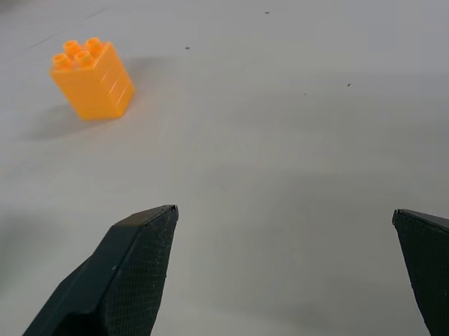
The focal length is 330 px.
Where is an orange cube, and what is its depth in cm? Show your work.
Pixel: (90, 74)
Endpoints: (71, 40), (110, 118)
Apparent size = sqrt((110 - 71)^2 + (118 - 40)^2) = 87 px
Physical size ≈ 5.8 cm
Depth = focal length * physical size / apparent size = 330 * 5.8 / 87 = 22.0 cm
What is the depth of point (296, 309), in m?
0.120
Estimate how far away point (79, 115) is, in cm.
23.3
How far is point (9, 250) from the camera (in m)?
0.167
